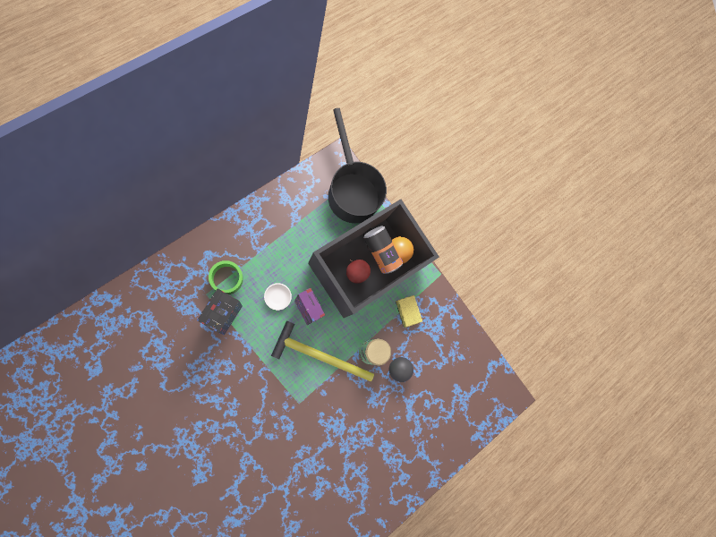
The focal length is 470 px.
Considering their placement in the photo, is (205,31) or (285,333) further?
(285,333)

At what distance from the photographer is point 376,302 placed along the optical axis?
4.750 ft

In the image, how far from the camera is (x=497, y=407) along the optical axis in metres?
1.47

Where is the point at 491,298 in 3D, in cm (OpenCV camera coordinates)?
(69.7, 15.6, 243.0)

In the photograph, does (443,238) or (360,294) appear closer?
(360,294)

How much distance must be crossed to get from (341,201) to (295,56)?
43.6 centimetres

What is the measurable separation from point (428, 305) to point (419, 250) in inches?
7.66

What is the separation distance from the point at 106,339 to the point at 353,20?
2111mm

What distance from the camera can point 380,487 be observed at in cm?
135.8

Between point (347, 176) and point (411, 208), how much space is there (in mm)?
983

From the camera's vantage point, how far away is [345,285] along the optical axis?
1.44m

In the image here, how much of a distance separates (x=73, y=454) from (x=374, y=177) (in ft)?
3.73

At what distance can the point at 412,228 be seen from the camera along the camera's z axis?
1357 millimetres

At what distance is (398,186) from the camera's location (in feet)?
7.99

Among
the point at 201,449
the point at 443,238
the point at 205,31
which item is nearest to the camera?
the point at 205,31

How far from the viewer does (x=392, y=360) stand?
1428mm

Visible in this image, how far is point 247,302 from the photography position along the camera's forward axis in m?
1.38

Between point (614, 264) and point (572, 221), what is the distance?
0.34m

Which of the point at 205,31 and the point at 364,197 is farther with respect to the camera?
the point at 364,197

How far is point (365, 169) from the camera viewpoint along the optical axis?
1453mm

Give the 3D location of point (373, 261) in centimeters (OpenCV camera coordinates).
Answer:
(4.9, -2.1, 146.5)

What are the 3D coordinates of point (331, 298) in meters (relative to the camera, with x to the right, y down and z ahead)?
(-0.080, 0.091, 1.408)

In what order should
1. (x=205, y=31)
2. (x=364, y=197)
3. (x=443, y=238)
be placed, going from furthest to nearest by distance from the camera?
(x=443, y=238) > (x=364, y=197) > (x=205, y=31)
